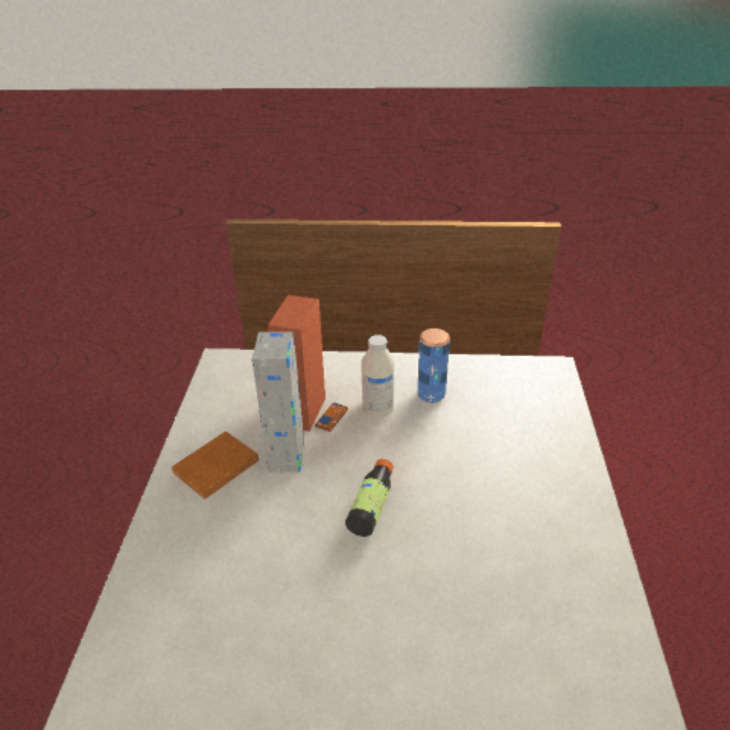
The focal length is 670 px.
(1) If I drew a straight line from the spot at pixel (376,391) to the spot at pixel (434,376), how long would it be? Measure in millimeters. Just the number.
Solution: 109
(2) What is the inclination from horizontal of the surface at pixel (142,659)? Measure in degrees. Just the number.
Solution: 0
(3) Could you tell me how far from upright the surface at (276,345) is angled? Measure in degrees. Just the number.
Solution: 90
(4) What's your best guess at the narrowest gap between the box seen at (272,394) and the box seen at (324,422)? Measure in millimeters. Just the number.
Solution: 44
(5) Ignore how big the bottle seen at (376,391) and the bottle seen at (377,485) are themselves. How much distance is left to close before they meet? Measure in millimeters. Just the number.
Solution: 135
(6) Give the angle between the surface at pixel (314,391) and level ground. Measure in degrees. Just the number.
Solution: 90
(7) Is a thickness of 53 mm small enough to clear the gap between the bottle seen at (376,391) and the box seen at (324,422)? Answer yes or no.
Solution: no
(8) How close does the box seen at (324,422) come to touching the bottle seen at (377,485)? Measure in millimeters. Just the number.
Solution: 125
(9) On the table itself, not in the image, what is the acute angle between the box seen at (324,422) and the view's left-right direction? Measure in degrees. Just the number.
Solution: 63
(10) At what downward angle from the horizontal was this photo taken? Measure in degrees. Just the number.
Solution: 38
